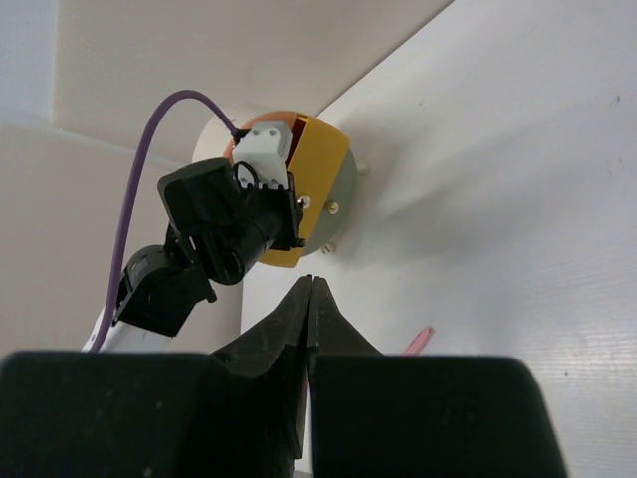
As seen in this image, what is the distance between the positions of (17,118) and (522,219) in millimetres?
1004

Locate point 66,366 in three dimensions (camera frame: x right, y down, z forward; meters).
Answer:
(-0.023, 0.011, 0.033)

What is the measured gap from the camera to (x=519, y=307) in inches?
16.90

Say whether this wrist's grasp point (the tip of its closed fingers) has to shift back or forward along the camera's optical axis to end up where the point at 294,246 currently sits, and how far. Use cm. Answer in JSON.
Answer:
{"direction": "forward", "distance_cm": 33.9}

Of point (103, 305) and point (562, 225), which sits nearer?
point (562, 225)

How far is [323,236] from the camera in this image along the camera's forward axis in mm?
678

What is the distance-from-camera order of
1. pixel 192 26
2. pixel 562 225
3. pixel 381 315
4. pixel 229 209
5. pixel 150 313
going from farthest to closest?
pixel 192 26 → pixel 381 315 → pixel 562 225 → pixel 229 209 → pixel 150 313

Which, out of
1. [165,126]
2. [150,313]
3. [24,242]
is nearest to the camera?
[150,313]

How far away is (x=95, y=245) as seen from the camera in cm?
85.1

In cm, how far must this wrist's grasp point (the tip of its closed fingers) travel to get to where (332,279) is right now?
55.2

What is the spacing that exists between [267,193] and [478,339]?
300mm

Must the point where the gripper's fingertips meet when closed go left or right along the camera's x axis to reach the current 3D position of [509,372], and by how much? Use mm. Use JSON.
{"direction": "right", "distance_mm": 22}

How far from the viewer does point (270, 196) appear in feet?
1.48

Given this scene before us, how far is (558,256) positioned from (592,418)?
156mm

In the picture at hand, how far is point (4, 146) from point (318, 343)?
1.00 meters

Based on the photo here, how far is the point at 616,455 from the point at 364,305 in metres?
0.35

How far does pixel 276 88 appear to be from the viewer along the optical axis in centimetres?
80.2

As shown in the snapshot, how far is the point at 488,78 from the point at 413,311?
13.20 inches

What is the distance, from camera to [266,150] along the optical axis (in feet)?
1.37

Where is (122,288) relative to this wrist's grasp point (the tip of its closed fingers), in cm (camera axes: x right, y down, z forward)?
(-18.7, 3.0, 21.6)

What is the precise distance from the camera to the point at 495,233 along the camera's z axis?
0.47 meters

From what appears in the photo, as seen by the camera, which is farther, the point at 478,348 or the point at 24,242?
the point at 24,242

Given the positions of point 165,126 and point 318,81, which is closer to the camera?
point 318,81

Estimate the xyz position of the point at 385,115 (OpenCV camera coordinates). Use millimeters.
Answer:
(102, -212, 683)

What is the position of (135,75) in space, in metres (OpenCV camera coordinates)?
(-0.373, -0.313, 0.753)

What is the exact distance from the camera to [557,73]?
453 millimetres

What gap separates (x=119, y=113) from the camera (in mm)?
848
